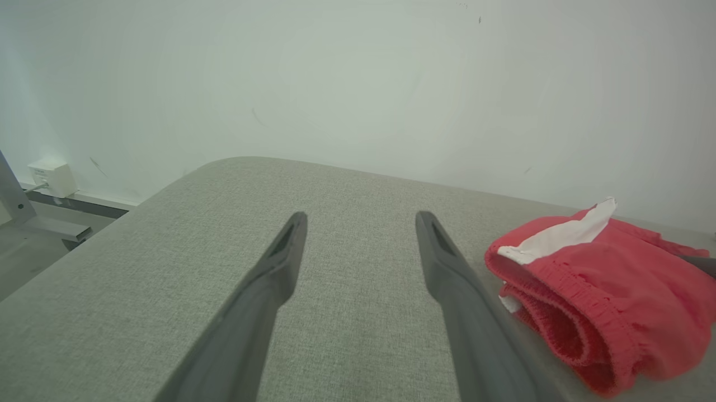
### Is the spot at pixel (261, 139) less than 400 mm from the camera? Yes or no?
no

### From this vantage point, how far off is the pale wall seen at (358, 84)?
The pale wall seen at (358, 84) sits about 516 mm away.

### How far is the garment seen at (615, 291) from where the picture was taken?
About 186 mm.

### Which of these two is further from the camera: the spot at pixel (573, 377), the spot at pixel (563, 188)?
The spot at pixel (563, 188) is further.

